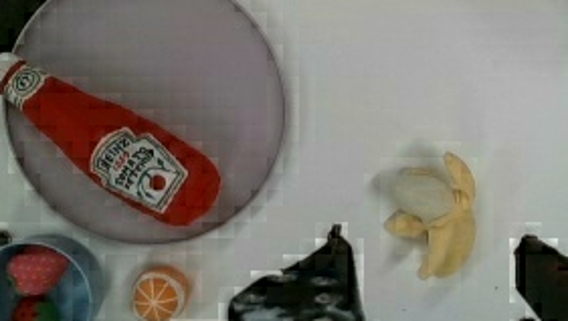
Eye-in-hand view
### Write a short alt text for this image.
Toy foods, including a ketchup bottle on a plate and a peeled banana, seen from above a robot gripper.

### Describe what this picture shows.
A toy Heinz ketchup bottle lies on a round greyish plate on a white surface, with a partly peeled toy banana, an orange piece, a blue bowl holding strawberry-like toys, and dark gripper fingers at the bottom edge.

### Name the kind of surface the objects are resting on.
A plain white tabletop

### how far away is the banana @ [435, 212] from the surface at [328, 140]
12.0 cm

